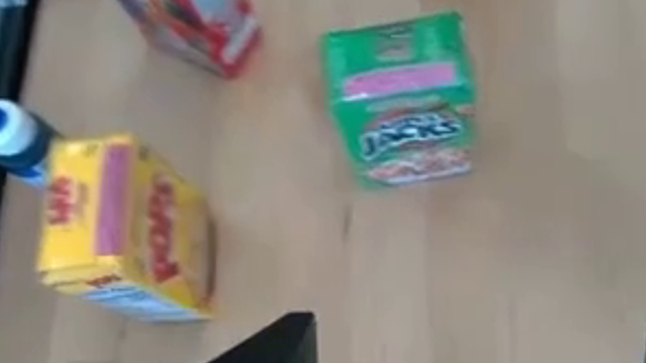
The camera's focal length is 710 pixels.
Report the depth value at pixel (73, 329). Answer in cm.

Around 46.1 cm.

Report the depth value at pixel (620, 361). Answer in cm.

Around 38.6 cm.

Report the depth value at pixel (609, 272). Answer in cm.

Around 40.7 cm.

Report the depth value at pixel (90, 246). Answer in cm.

Around 33.8 cm.

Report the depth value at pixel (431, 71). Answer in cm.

Around 34.1 cm.

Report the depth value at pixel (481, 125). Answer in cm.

Around 46.0 cm.

